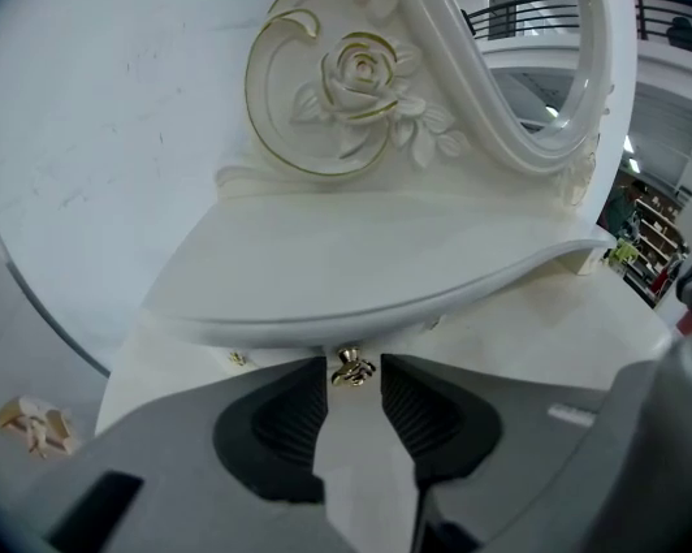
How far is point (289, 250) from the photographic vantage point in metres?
0.110

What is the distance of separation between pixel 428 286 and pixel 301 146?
0.455 feet

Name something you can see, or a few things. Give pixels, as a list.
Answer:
- small brass drawer knob [350, 370]

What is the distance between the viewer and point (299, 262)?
0.366 ft

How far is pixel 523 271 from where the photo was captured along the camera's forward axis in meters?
0.114

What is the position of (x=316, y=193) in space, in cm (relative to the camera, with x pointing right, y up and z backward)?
(-2.6, 7.5, -16.6)

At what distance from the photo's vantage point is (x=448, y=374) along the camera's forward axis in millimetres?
69

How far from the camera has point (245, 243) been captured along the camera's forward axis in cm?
11.1

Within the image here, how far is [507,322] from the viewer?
195mm

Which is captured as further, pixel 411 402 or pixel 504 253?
pixel 504 253

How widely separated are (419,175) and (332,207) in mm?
106

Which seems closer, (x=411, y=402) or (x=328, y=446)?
(x=411, y=402)

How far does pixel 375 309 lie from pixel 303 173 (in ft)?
0.412

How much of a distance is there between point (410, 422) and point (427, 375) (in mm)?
25

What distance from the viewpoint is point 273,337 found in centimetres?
7.9

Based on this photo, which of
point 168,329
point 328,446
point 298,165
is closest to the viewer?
point 168,329

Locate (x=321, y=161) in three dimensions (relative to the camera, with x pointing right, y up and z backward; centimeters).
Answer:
(-2.0, 9.4, -14.6)

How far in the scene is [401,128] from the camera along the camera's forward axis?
0.150 m
